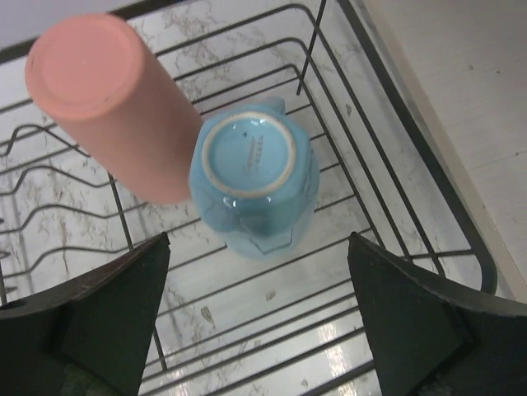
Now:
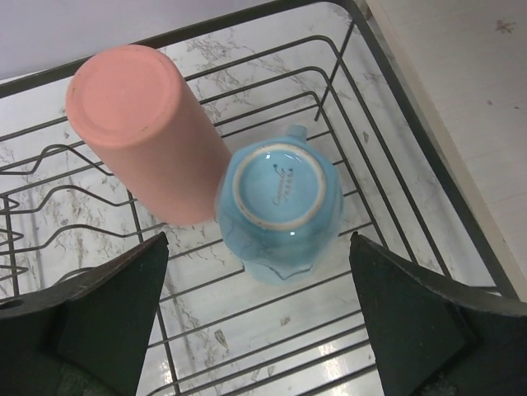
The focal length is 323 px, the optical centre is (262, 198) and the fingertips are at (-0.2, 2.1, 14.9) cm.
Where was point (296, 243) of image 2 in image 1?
[269, 211]
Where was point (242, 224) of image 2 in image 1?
[213, 195]
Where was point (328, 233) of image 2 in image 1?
[302, 200]
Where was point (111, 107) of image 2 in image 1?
[73, 79]
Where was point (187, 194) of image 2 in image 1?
[164, 170]
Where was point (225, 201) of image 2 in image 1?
[194, 172]
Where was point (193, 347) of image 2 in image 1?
[180, 325]
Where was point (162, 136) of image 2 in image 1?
[126, 107]
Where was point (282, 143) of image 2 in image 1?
[251, 110]
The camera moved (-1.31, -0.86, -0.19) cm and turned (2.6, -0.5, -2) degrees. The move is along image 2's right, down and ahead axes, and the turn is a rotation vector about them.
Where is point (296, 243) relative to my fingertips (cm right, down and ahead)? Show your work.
Match in image 1: (269, 211)
Lens distortion: small
Without the rotation = (269, 211) rotated by (-2.6, 0.5, 2) degrees = (271, 226)
Shift in x = 271 - 296 = -25 px
Pixels from centre = 271 - 262 = 9 px
Depth = (focal length · move right - pixels from centre · move ahead) / shift = (323 · (-1.31) - 9 · (-0.19)) / (-25) = (-423.13 - (-1.71)) / (-25) = -421.42 / (-25) = 16.9 cm
Right of the camera = (x - centre x) · depth / focal length = (296 - 262) · 16.9 / 323 = 1.8 cm
Down from the camera = (y - centre y) · depth / focal length = (243 - 198) · 16.9 / 323 = 2.4 cm
From the fingertips = (right, down, depth) - fingertips = (1.8, 2.4, 16.9) - (-0.2, 2.1, 14.9) = (2.0, 0.3, 2.0) cm
Between the fingers? maybe
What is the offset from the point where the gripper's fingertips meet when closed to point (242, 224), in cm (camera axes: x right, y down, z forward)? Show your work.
Match in image 1: (213, 195)
Lens distortion: small
Without the rotation = (213, 195) rotated by (-2.6, 0.5, 2) degrees = (216, 208)
Shift in x = 216 - 242 = -26 px
Pixels from centre = 216 - 262 = -46 px
Depth = (focal length · move right - pixels from centre · move ahead) / shift = (323 · (-1.31) - (-46) · (-0.19)) / (-26) = (-423.13 - 8.74) / (-26) = -431.87 / (-26) = 16.6 cm
Right of the camera = (x - centre x) · depth / focal length = (242 - 262) · 16.6 / 323 = -1.0 cm
Down from the camera = (y - centre y) · depth / focal length = (224 - 198) · 16.6 / 323 = 1.3 cm
From the fingertips = (right, down, depth) - fingertips = (-1.0, 1.3, 16.6) - (-0.2, 2.1, 14.9) = (-0.8, -0.8, 1.7) cm
Between the fingers? no
